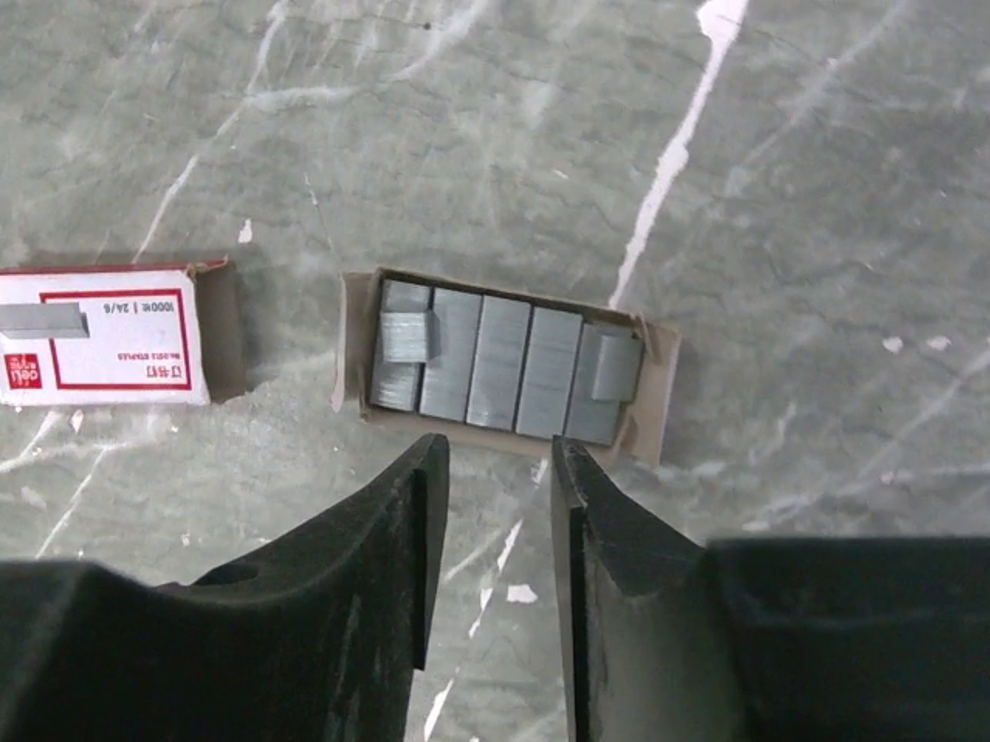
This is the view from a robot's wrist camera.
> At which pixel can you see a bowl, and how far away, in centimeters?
This image doesn't seem to have a bowl in it.
> Where in the image can you see the red-and-white box?
column 96, row 336
> Give the pixel coordinates of any exposed staples.
column 499, row 367
